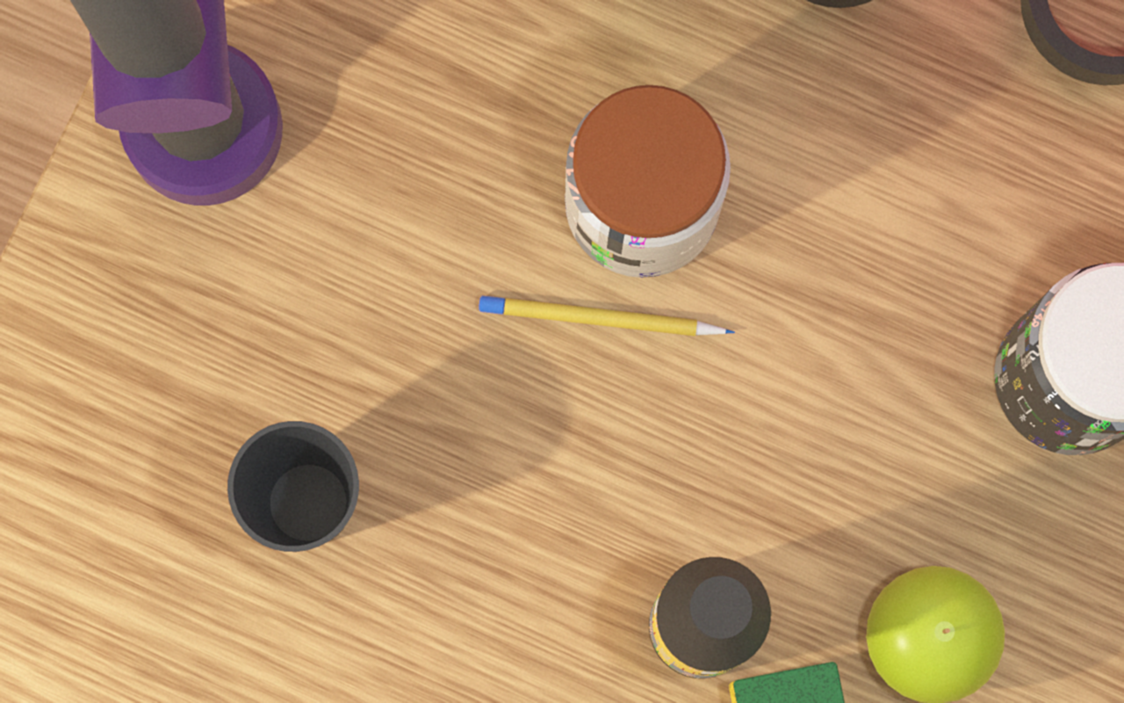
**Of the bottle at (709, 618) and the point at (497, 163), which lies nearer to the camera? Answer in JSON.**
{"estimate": "bottle at (709, 618)"}

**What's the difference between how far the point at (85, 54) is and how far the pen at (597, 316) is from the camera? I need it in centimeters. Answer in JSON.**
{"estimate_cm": 93}

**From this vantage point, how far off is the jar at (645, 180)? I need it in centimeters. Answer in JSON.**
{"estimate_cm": 138}

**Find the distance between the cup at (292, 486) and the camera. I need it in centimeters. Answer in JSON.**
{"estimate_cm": 146}

